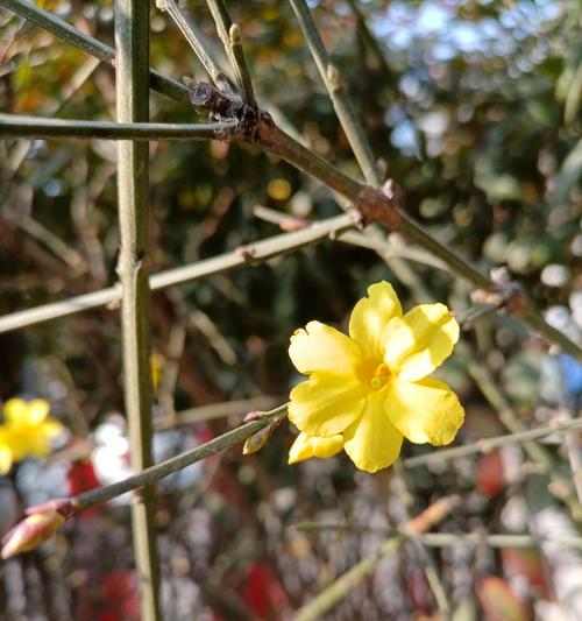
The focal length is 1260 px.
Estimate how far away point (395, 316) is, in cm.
17.8
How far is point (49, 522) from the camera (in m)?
0.154
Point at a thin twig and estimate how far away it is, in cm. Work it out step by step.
Pixel: (139, 280)
Edge pixels: (129, 0), (148, 620)
Span in pixels = √((148 - 129)² + (620 - 0)²) = 620 px
Real span ≈ 9.0 cm
Depth = focal length · real span / span in pixels = 1260 · 9.0 / 620 = 18.3 cm
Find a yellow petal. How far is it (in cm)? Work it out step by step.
Pixel: (373, 437)
Edge pixels: (370, 471), (377, 390)
Span in pixels = √((377 - 370)² + (471 - 390)²) = 81 px
Real span ≈ 1.1 cm
Depth = focal length · real span / span in pixels = 1260 · 1.1 / 81 = 17.1 cm
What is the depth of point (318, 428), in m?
0.169
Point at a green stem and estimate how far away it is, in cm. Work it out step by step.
Pixel: (179, 460)
Edge pixels: (79, 507), (286, 407)
Span in pixels = √((286 - 79)² + (507 - 407)²) = 230 px
Real span ≈ 2.8 cm
Depth = focal length · real span / span in pixels = 1260 · 2.8 / 230 = 15.3 cm
